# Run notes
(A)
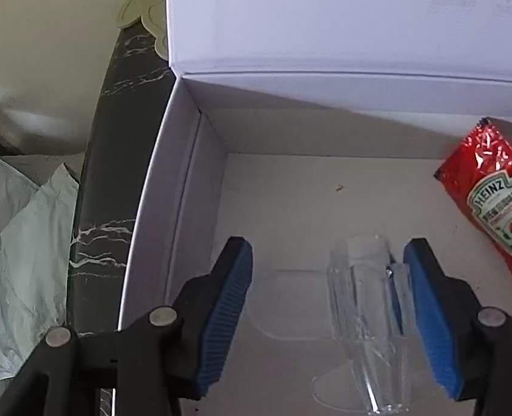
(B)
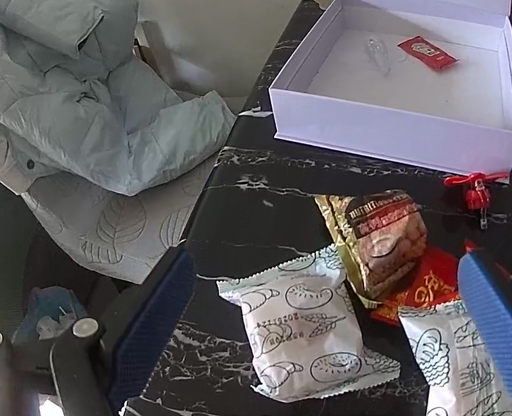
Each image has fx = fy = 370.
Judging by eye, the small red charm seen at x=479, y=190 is 10 inches from the camera.
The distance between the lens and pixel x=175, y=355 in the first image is 3 inches.
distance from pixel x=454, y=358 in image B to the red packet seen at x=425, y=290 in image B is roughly 2 inches
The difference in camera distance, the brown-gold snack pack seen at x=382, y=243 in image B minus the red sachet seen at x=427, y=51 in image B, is -6 inches.
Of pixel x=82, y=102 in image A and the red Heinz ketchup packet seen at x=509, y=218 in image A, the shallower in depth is the red Heinz ketchup packet seen at x=509, y=218 in image A.
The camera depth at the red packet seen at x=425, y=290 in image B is 8 inches.
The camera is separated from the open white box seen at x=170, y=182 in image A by 5 inches.
